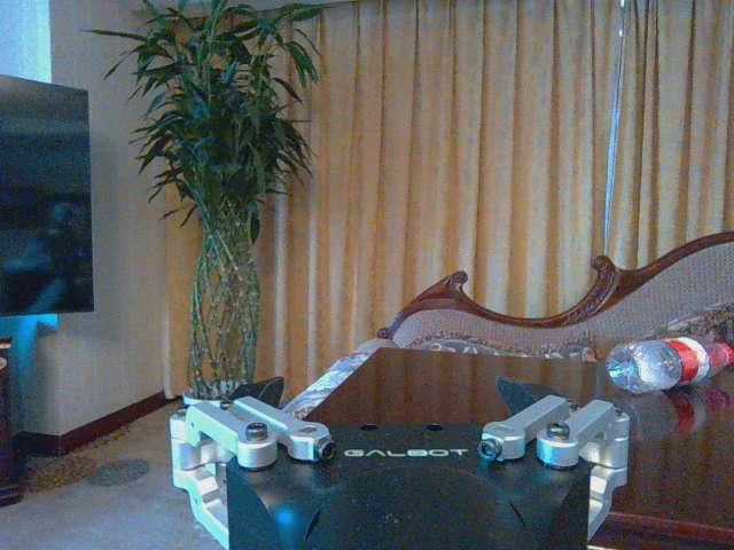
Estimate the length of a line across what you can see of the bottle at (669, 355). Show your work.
Actual span: about 6.4 cm
Edges: (667, 338), (673, 388)
Span in the image = sqrt((673 - 667)^2 + (388 - 338)^2) = 50 px
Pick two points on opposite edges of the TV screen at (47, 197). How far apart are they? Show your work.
Actual span: about 93.2 cm
Edges: (47, 84), (47, 312)
Span in the image = 312 - 84 = 228 px
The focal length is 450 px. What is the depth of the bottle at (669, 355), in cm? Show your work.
Depth = focal length * actual span / span in the image = 450 * 6.4 / 50 = 57.6 cm
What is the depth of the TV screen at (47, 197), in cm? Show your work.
Depth = focal length * actual span / span in the image = 450 * 93.2 / 228 = 183.9 cm
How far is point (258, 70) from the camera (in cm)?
200.4
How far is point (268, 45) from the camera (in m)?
2.342
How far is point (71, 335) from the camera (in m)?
2.161
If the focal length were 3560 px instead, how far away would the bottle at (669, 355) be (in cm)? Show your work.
Depth = focal length * actual span / span in the image = 3560 * 6.4 / 50 = 455.7 cm
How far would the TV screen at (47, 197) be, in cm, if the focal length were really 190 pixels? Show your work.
Depth = focal length * actual span / span in the image = 190 * 93.2 / 228 = 77.7 cm
